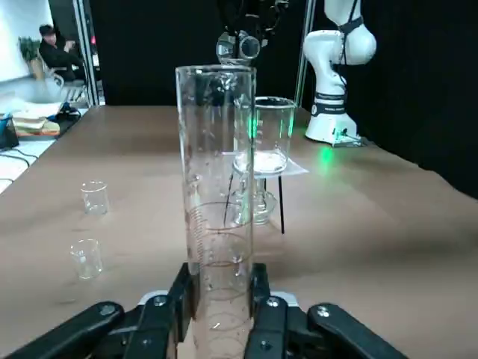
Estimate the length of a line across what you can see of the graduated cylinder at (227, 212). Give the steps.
True size ~ 2.9 cm
Edge pixels: (184, 212), (252, 212)
Size in pixels = 252 - 184 = 68 px
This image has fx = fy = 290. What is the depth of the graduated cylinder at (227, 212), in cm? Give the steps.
Distance = focal length * true size / size in pixels = 290 * 2.9 / 68 = 12.4 cm
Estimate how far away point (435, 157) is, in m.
0.898
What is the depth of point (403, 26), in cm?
96.1
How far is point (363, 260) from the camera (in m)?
0.512
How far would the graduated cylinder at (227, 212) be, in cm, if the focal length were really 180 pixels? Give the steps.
Distance = focal length * true size / size in pixels = 180 * 2.9 / 68 = 7.7 cm
